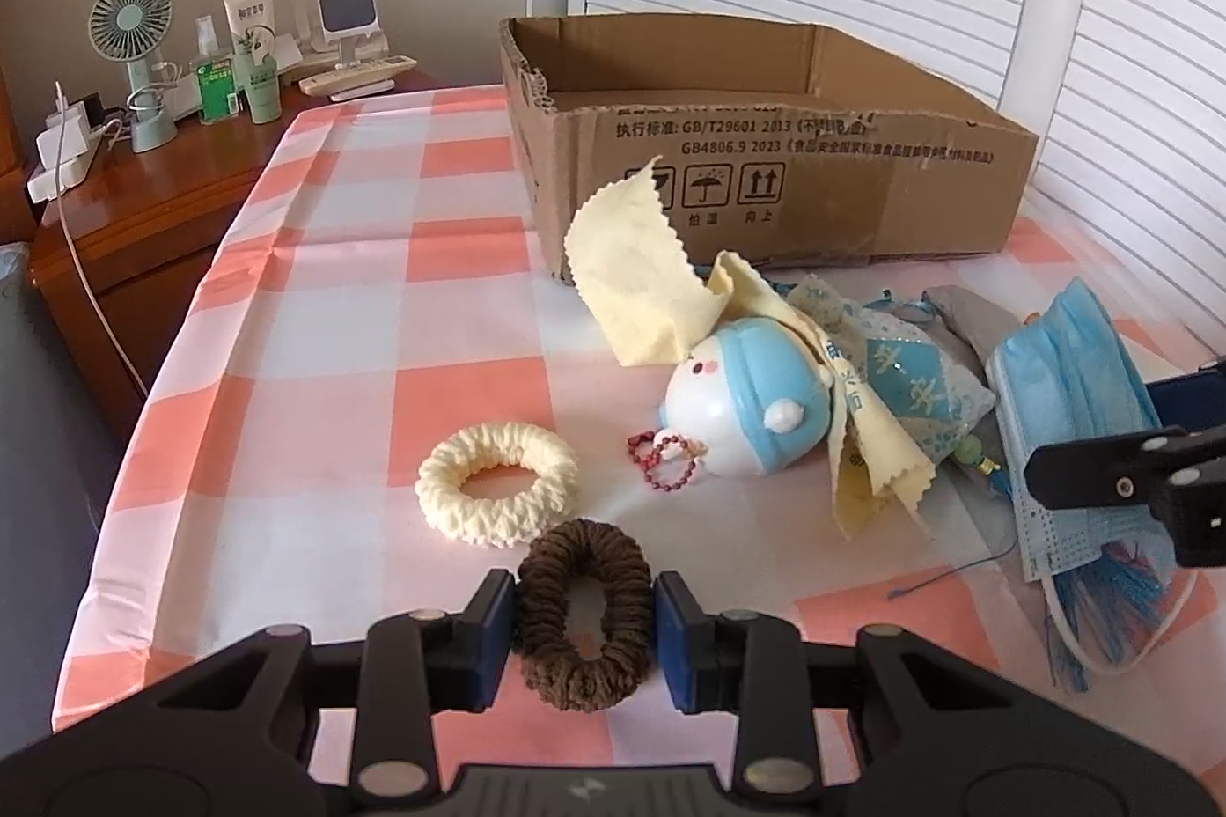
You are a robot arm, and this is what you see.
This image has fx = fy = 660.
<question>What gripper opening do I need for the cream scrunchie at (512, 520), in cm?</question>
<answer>Around 5 cm</answer>
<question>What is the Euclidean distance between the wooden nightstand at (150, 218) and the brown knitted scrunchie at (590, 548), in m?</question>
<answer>Around 0.54 m</answer>
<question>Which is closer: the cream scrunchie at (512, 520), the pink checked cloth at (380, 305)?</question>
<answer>The cream scrunchie</answer>
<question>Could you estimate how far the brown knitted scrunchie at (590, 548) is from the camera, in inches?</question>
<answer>Around 6 in</answer>
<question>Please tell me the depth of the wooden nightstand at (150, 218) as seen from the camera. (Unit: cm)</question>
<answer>Around 47 cm</answer>
